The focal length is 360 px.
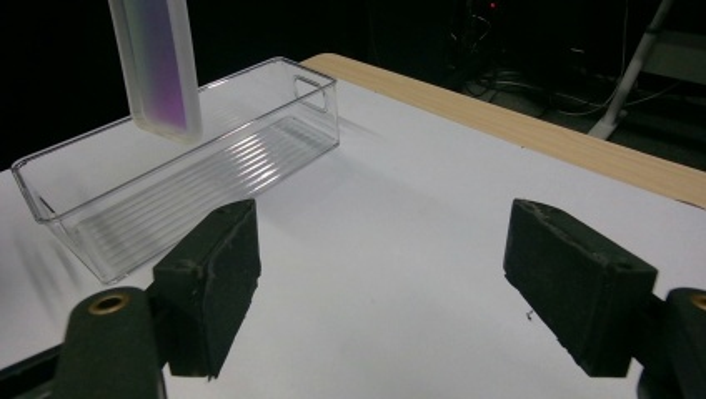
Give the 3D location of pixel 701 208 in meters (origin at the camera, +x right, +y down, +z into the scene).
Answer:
(0.315, 0.009, 0.324)

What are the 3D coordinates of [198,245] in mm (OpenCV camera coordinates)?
(-31, 9, 74)

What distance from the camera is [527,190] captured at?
325 millimetres

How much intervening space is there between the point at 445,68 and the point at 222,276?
1.748 metres

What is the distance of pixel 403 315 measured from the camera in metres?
0.243

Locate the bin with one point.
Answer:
(178,178)

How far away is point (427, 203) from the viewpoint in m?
0.321

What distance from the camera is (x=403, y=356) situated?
222 mm

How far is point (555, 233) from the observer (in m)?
0.077

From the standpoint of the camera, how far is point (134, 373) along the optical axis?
0.155ft

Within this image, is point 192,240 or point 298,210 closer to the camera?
point 192,240

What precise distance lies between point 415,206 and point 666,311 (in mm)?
259

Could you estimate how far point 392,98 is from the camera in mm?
461

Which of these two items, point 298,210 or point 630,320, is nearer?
point 630,320

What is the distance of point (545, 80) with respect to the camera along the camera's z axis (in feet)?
5.424

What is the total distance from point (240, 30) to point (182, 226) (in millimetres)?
869

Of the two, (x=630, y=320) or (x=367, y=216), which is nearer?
(x=630, y=320)

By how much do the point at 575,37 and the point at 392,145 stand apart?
4.818 feet
